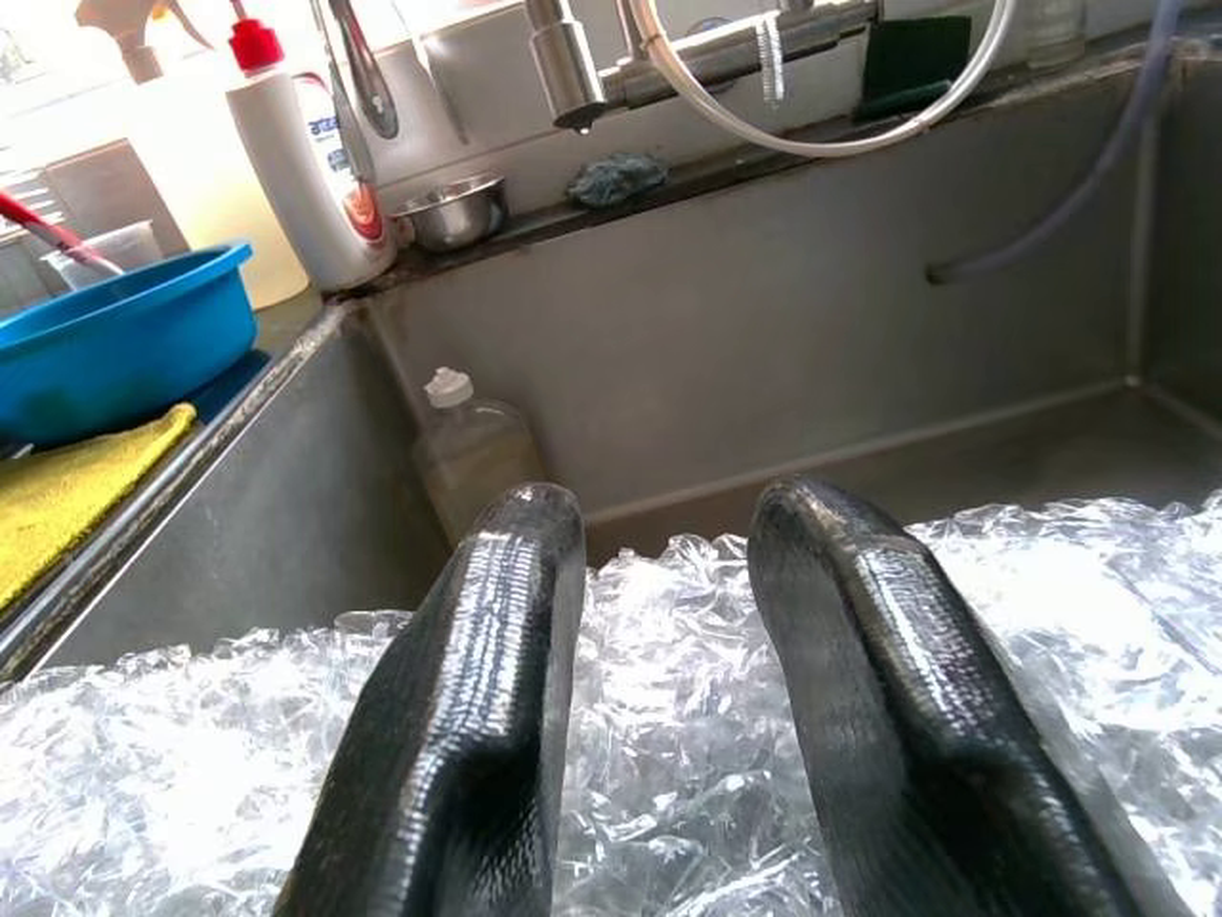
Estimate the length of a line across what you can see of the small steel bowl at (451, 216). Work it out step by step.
Actual span ≈ 6.3 cm
Edges: (415, 229), (503, 199)
Apparent span = √((503 − 415)² + (229 − 199)²) = 93 px
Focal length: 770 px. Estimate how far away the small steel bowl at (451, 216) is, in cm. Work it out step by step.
Distance from the camera = focal length × actual span ÷ apparent span = 770 × 6.3 ÷ 93 = 52.2 cm
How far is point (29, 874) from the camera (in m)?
0.102
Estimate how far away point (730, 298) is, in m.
0.525
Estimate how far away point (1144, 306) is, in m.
0.523
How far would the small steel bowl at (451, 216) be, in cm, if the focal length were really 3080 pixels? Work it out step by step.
Distance from the camera = focal length × actual span ÷ apparent span = 3080 × 6.3 ÷ 93 = 208.6 cm
